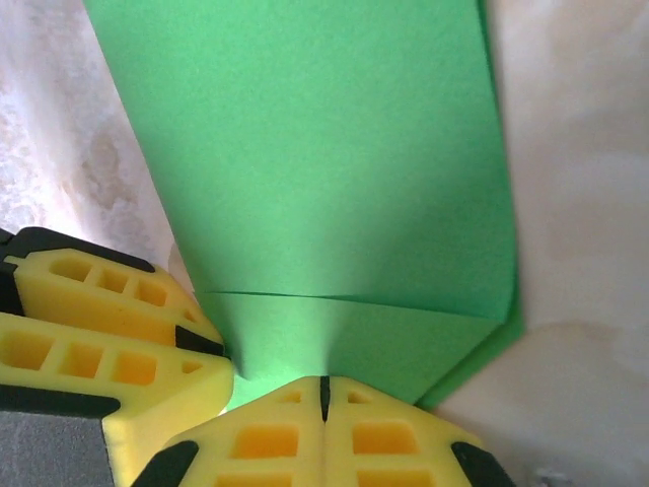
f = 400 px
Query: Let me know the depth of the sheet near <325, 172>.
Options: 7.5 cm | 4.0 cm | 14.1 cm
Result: 7.5 cm
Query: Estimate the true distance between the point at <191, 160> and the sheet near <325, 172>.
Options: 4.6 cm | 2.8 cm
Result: 4.6 cm
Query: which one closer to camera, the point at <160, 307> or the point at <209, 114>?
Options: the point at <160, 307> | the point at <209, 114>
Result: the point at <209, 114>
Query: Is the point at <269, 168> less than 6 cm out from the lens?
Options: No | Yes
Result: No
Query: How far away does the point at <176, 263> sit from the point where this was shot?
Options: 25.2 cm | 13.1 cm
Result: 13.1 cm
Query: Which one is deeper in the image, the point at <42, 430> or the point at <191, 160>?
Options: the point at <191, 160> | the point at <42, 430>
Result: the point at <191, 160>
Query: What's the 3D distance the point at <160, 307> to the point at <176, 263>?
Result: 1.7 cm
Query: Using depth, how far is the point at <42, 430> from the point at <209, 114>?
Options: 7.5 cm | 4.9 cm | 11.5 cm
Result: 7.5 cm
